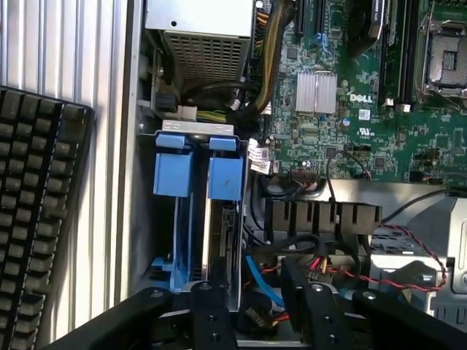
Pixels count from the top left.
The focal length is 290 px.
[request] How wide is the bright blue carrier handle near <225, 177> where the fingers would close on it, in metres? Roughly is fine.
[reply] roughly 0.02 metres
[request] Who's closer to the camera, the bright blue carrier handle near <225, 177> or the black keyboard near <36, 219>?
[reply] the bright blue carrier handle
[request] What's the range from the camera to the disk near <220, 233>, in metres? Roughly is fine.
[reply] roughly 0.19 metres
